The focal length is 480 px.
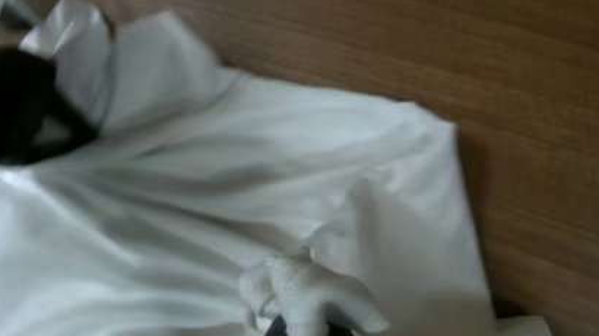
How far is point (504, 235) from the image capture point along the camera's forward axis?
28.3cm

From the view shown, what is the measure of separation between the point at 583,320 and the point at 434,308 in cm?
8.5

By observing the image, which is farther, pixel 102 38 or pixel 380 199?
pixel 102 38

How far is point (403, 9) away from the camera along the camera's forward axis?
0.315 m

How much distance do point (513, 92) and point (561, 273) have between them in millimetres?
113

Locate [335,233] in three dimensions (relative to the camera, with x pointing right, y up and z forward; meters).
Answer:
(0.023, -0.041, 0.299)

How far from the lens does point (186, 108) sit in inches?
13.55

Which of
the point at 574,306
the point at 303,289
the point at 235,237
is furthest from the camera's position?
the point at 235,237

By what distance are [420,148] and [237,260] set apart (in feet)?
0.460

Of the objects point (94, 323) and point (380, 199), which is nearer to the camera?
point (380, 199)

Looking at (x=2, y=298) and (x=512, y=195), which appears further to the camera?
(x=2, y=298)

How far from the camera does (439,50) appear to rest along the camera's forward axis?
12.04 inches

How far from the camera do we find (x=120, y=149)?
13.56 inches

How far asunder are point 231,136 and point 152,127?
6.0 cm

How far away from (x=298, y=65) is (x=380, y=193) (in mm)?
107

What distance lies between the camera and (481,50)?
29.9 cm

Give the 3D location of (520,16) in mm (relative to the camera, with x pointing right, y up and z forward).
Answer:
(141, 96, 295)

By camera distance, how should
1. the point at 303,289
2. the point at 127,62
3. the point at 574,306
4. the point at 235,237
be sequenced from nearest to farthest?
the point at 303,289 < the point at 574,306 < the point at 235,237 < the point at 127,62

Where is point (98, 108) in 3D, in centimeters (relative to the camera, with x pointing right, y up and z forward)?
(-14.6, 4.3, 35.0)

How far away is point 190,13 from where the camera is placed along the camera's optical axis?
0.357 meters

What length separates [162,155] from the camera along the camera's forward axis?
1.119 ft

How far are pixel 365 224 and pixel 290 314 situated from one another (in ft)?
0.695

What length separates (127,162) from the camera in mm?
347
